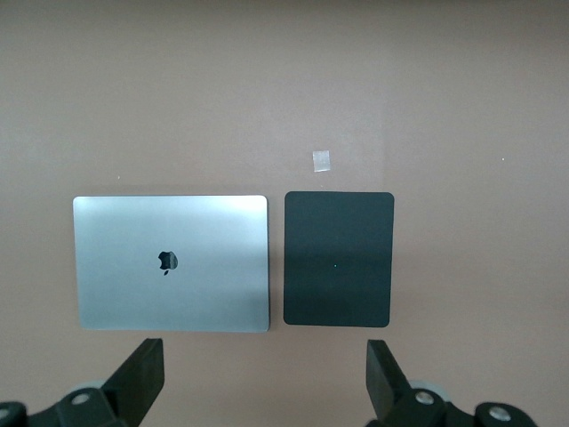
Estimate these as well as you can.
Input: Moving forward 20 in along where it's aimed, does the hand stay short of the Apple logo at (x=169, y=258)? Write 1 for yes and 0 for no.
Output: 0
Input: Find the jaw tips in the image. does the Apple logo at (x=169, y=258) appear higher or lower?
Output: higher
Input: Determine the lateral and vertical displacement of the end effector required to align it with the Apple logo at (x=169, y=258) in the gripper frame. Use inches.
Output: left by 6.8, down by 1.3
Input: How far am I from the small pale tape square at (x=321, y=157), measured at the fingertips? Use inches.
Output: 15.2
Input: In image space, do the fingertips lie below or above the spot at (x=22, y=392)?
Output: above
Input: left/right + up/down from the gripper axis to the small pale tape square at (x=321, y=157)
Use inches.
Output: right by 2.4, up by 4.7
